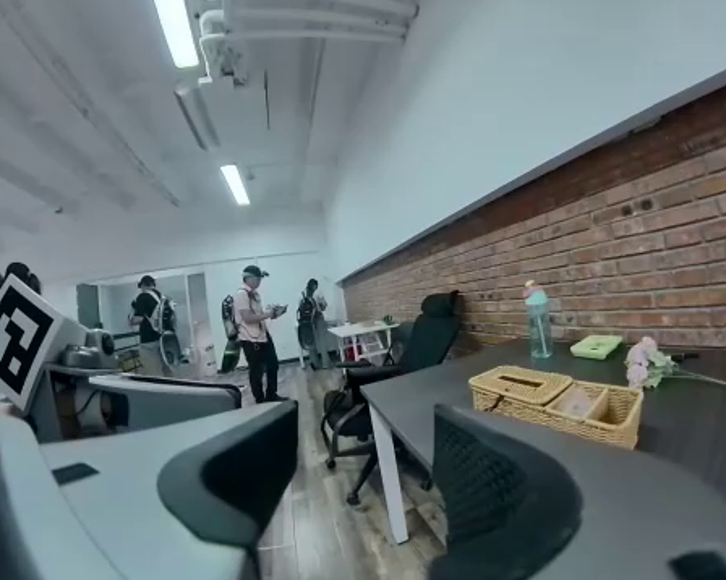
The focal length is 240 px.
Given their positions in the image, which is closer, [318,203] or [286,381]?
[286,381]

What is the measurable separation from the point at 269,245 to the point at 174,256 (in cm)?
200.0

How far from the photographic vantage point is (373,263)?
2.754 m

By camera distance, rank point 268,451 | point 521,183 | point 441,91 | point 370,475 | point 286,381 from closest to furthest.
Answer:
1. point 268,451
2. point 521,183
3. point 441,91
4. point 370,475
5. point 286,381

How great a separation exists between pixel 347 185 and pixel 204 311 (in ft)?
12.206

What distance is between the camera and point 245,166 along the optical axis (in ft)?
10.237

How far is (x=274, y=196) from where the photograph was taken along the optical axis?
452.1 cm

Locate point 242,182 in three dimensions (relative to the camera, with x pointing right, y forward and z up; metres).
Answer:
(-1.741, 3.172, 1.550)

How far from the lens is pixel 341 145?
10.058ft

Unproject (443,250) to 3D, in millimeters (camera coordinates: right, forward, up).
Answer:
(546, 1613, 271)

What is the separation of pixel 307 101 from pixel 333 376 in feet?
11.757

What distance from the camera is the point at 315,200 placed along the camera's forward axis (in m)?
4.840

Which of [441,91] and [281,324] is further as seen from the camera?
[281,324]

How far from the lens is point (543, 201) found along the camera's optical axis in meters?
0.857

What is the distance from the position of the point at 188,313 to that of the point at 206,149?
3449mm

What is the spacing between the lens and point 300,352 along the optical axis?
14.435ft

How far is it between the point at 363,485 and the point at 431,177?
1879mm

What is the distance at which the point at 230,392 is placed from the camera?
13.9 centimetres

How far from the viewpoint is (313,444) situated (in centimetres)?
174.7

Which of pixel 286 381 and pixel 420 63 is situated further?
pixel 286 381

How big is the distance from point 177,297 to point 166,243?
1114 millimetres

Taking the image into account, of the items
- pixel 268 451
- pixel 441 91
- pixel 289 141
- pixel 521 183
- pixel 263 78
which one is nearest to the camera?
pixel 268 451

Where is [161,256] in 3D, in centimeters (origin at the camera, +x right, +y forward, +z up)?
(-408.3, 414.9, 66.7)
